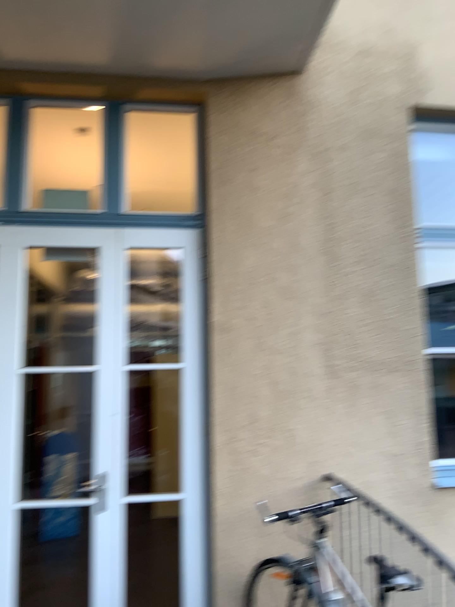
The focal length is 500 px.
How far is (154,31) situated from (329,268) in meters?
1.72

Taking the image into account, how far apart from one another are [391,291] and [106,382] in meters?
1.88

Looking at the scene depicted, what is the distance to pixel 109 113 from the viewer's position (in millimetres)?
3365

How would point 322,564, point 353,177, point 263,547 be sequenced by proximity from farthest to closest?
point 353,177 > point 263,547 > point 322,564

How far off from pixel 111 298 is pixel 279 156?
1414mm

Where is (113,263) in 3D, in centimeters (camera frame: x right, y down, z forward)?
(-72, -21, 320)

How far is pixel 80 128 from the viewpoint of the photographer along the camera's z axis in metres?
3.84

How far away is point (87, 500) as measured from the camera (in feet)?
9.91

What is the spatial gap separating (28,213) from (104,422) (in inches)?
54.7

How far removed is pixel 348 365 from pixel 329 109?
1684 mm

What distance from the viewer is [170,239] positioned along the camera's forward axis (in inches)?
129

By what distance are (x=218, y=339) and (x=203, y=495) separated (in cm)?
97

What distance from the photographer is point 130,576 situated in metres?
3.88

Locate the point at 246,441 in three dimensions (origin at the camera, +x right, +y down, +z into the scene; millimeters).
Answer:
(119, 859, 3010)

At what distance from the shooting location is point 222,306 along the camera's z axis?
10.3 feet

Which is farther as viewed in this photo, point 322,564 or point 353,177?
point 353,177

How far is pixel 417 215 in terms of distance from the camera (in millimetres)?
3354

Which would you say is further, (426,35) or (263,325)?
(426,35)

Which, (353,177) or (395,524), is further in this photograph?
(353,177)

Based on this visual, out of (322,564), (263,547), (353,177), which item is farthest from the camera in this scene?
(353,177)

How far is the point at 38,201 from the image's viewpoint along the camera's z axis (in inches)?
131

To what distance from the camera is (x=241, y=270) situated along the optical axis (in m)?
3.14

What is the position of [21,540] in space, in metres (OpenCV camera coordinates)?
(-1.97, 2.33, 4.84)
